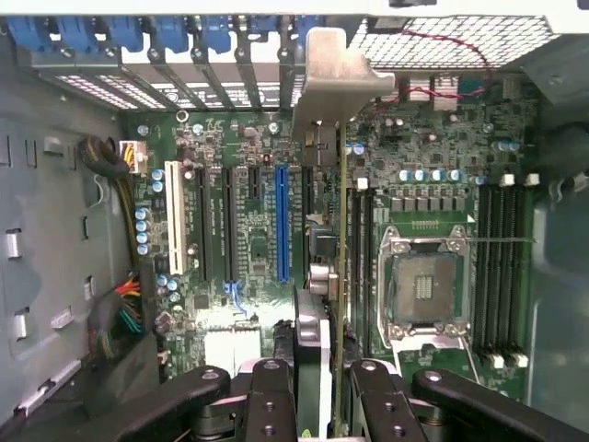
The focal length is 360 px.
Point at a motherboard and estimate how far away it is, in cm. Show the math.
Location: (232, 200)
Opposite edges: (137, 232), (529, 241)
Size in the image = √((529 - 137)² + (241 - 232)²) = 392 px
True size ≈ 31.6 cm
Depth = focal length · true size / size in the image = 360 · 31.6 / 392 = 29.0 cm
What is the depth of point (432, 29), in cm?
17.0
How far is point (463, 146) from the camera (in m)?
0.287
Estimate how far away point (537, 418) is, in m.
0.080
